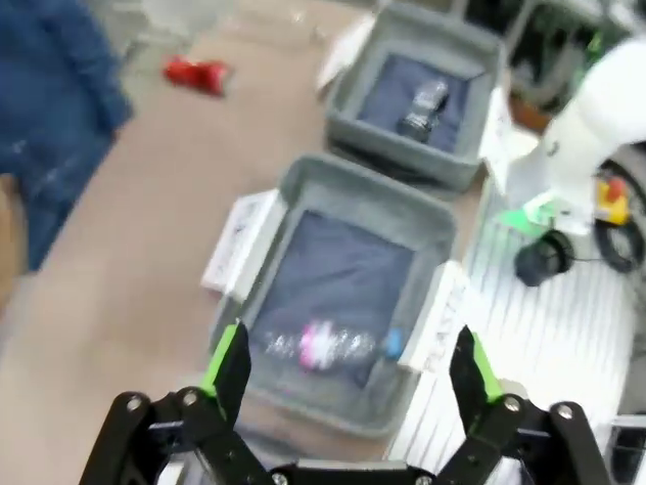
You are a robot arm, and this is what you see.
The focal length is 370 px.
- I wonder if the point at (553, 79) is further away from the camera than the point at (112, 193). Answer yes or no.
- Yes
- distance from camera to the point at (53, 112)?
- I'd say 42.9 centimetres.
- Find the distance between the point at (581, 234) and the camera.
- It's 63.7 centimetres away.
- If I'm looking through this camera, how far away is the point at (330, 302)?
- 47.4 centimetres from the camera.
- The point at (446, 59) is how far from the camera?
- That's 58.7 centimetres.
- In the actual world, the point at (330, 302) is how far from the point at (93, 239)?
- Straight line: 38.0 centimetres.
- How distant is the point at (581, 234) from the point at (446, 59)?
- About 44.3 centimetres apart.
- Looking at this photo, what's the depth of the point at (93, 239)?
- It's 50.6 centimetres away.
